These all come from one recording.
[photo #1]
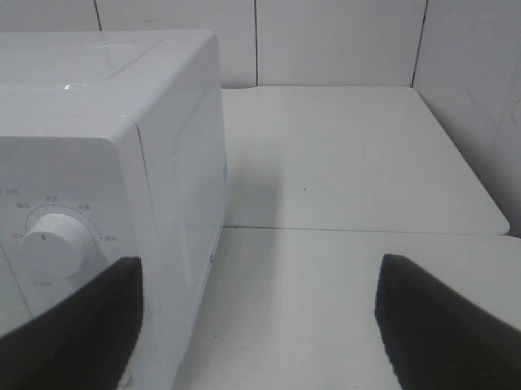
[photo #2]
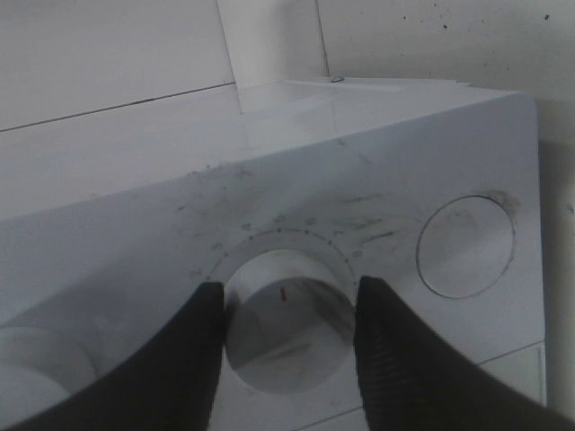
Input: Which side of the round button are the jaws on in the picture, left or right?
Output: left
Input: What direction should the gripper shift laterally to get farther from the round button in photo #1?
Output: right
